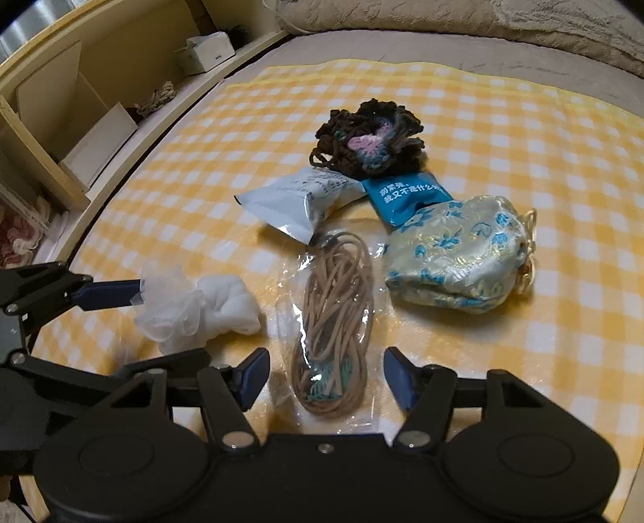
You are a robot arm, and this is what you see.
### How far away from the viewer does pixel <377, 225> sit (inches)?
9

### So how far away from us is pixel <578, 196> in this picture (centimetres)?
18

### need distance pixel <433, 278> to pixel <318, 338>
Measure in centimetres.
7

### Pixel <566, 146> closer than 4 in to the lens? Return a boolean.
false

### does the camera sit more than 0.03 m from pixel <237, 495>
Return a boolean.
true

